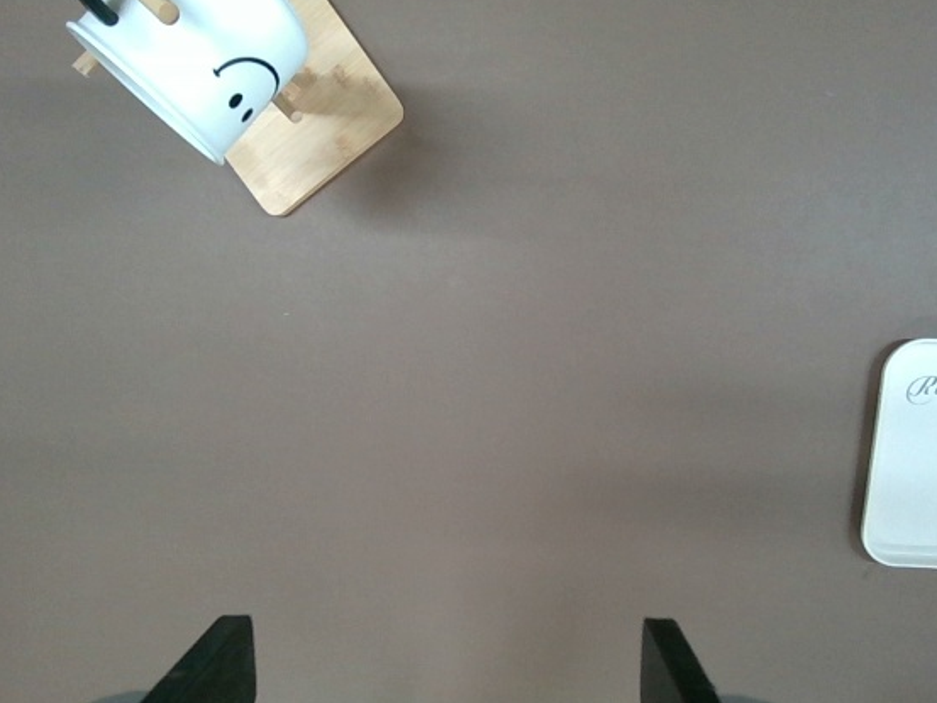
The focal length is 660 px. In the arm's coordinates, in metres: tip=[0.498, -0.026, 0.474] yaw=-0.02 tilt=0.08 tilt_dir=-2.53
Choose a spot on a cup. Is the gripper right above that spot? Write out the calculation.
Cup: pixel (207, 71)
Where the gripper would land: (512, 401)
Gap right in the picture ≈ -0.143 m
Gap up in the picture ≈ 0.210 m
Picture right, in the arm's axes = (cos(yaw), sin(yaw)) = (cos(-0.02), sin(-0.02)) = (1.000, -0.020)
Picture up, in the arm's axes = (-sin(yaw), cos(yaw)) = (0.020, 1.000)
Move = gap right × picture right + gap up × picture up = -0.143 × (1.000, -0.020) + 0.210 × (0.020, 1.000) = (-0.139, 0.213) m
Goal = tip + move = (0.498, -0.026) + (-0.139, 0.213) = (0.359, 0.187) m
Distance to move = √((-0.139)² + 0.213²) = 0.254 m
Lined up (within 0.02 m)? 0.254 ≥ 0.02, so no
